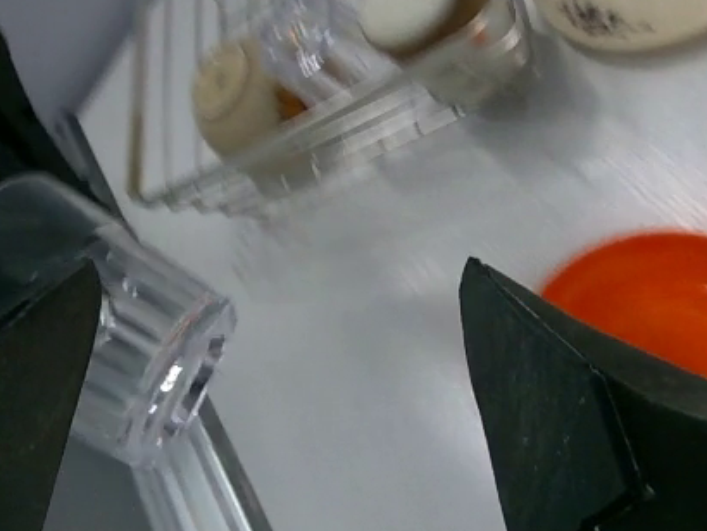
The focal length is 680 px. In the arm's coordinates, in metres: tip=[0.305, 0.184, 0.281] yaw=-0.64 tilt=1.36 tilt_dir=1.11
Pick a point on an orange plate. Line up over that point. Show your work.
Orange plate: pixel (695, 299)
Going straight down, the gripper lands at: (644, 395)
Gap right in the image ≈ 0.034 m
Gap up in the image ≈ 0.041 m
Image right, in the arm's axes = (cos(yaw), sin(yaw)) = (cos(-0.64), sin(-0.64)) = (0.802, -0.597)
Image up, in the arm's axes = (-sin(yaw), cos(yaw)) = (0.597, 0.802)
Move = gap right × image right + gap up × image up = 0.034 × (0.802, -0.597) + 0.041 × (0.597, 0.802) = (0.052, 0.013) m
New position = tip + move = (0.305, 0.184) + (0.052, 0.013) = (0.357, 0.197) m
Distance to move = √(0.052² + 0.013²) = 0.054 m
Lined up before the move (within 0.02 m)? 0.054 ≥ 0.02, so no
